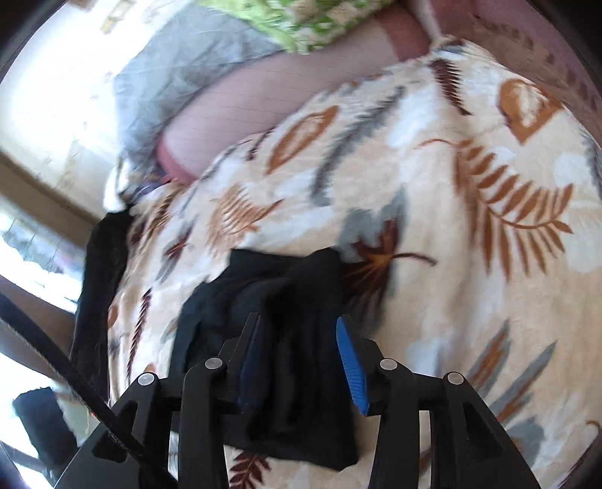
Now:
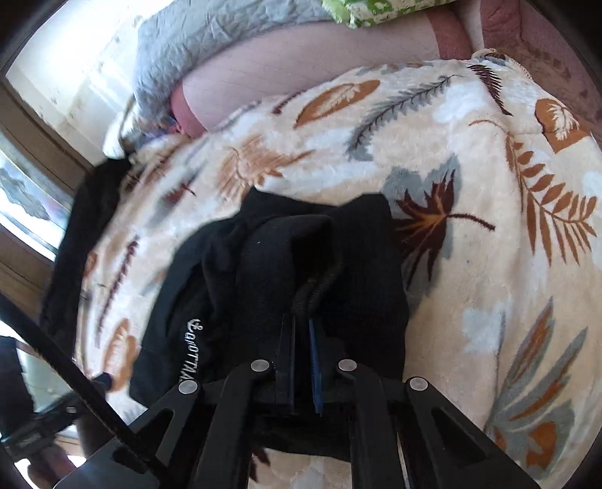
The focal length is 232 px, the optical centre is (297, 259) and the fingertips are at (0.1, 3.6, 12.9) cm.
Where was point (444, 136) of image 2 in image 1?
[396, 163]
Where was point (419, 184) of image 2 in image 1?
[370, 223]
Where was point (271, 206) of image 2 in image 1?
[247, 266]
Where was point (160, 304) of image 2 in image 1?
[176, 352]
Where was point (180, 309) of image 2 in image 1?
[193, 358]
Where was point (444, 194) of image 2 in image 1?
[391, 233]
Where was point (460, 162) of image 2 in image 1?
[406, 196]
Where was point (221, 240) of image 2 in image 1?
[214, 302]
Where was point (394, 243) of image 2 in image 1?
[347, 289]
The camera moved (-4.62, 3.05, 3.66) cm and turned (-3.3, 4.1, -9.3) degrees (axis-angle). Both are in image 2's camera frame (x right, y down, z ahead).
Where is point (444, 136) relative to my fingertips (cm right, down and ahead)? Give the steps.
In image 1: (396, 163)
Lens distortion: too large to triangulate
Depth ≈ 17.3 cm
Right of the camera ≈ 14.8 cm
Down from the camera ≈ -12.3 cm
From the fingertips = (right, down, depth) − fingertips = (14.8, -12.3, 17.3) − (0.1, 3.6, 12.9) = (14.7, -15.9, 4.4) cm
Between the fingers? no
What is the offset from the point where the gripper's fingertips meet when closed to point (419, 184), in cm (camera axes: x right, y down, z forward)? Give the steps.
In image 1: (370, 223)
Lens distortion: too large to triangulate
Depth ≈ 17.3 cm
Right of the camera ≈ 10.6 cm
Down from the camera ≈ -6.5 cm
From the fingertips = (right, down, depth) − fingertips = (10.6, -6.5, 17.3) − (0.1, 3.6, 12.9) = (10.5, -10.1, 4.4) cm
Between the fingers? no
